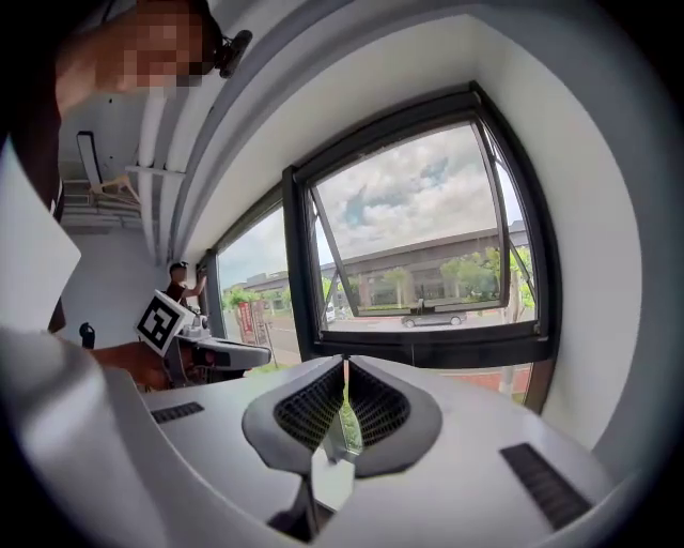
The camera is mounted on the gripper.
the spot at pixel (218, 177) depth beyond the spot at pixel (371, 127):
0.198 metres
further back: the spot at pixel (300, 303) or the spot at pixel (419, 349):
The spot at pixel (300, 303)
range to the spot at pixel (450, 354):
0.404 metres
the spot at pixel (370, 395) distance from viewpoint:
0.077 metres
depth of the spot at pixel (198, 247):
1.469 metres
